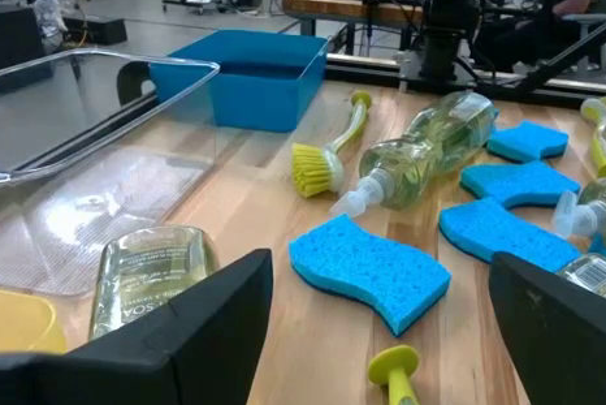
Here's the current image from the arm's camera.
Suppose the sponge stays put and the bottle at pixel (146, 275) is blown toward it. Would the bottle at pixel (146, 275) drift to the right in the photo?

Yes.

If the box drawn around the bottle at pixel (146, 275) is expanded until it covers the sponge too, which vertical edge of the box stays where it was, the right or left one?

Left.

